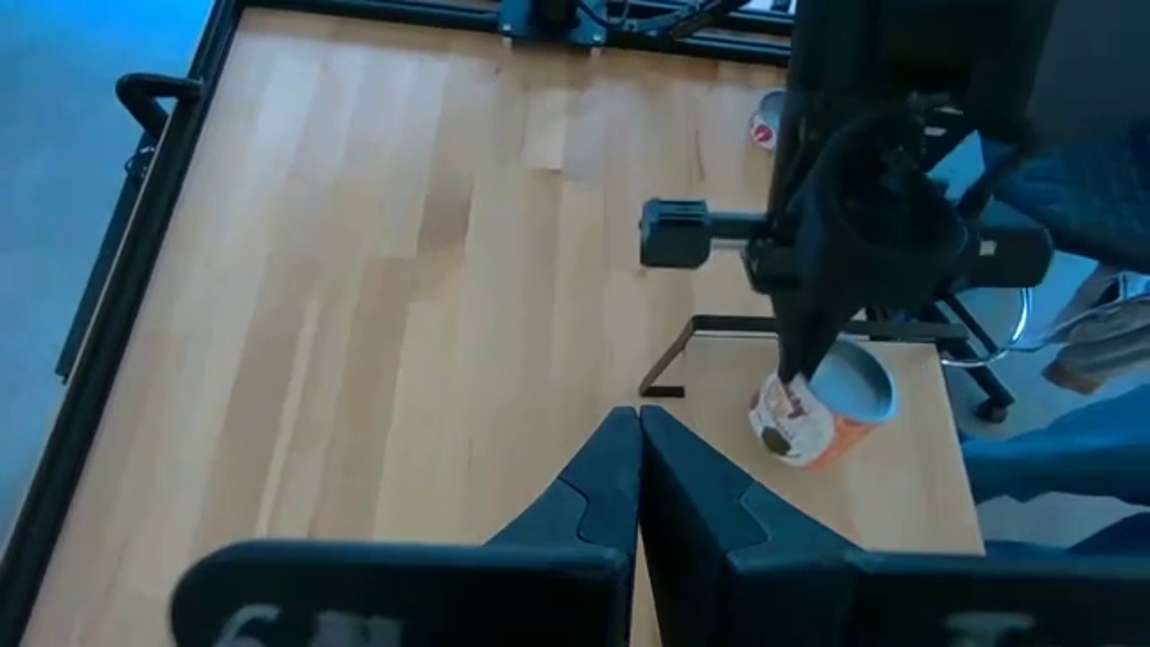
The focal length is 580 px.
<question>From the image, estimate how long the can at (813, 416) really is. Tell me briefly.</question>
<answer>The estimate for the length of the can at (813, 416) is 8.9 cm.</answer>
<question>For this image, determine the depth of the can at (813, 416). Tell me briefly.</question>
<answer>The z-distance from the camera to the can at (813, 416) is 34.0 cm.</answer>
